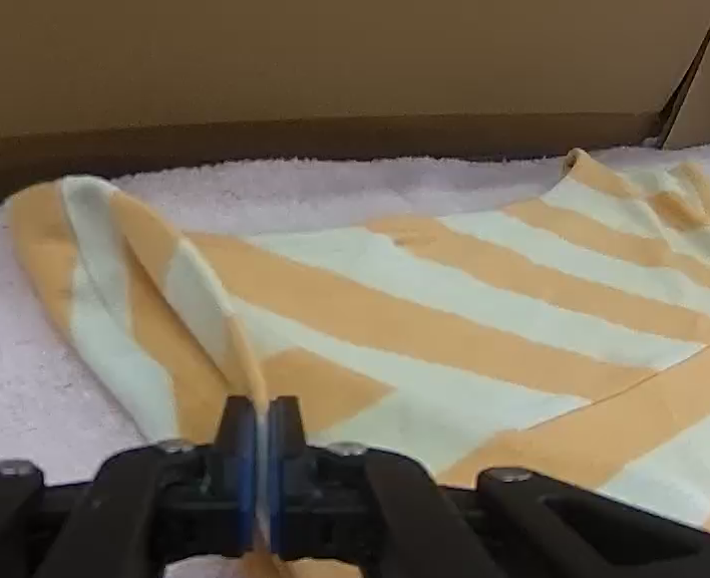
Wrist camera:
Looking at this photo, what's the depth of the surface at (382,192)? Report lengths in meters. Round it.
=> Estimated at 0.29 m.
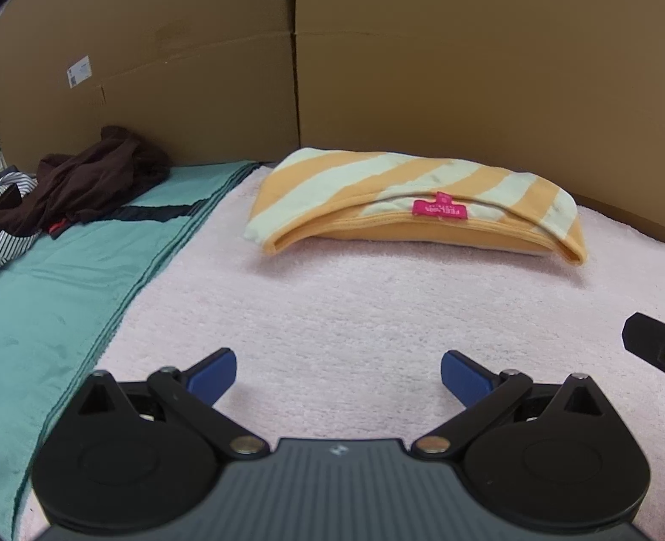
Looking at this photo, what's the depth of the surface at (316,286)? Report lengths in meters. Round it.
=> Estimated at 0.21 m.
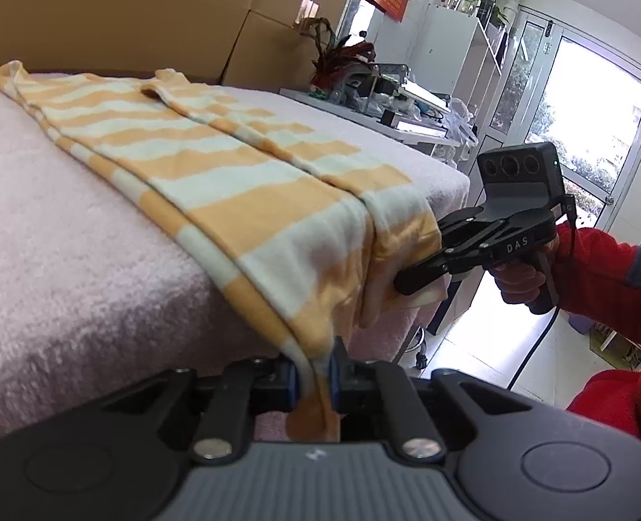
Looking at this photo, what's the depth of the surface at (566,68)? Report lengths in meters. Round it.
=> Estimated at 1.59 m.
